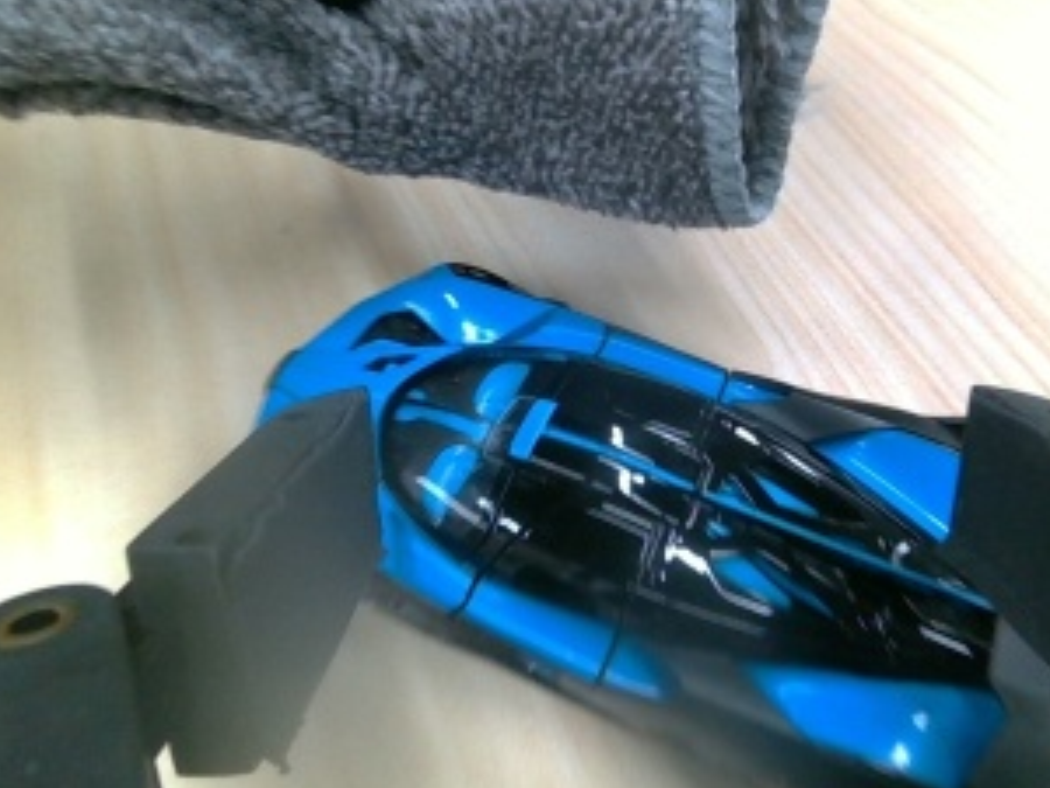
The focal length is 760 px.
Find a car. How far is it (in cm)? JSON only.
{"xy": [666, 520], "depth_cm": 12.2}
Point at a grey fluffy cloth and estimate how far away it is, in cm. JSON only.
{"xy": [586, 85], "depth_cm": 11.6}
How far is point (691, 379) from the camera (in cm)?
14.1
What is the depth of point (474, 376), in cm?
14.2
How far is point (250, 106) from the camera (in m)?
0.128
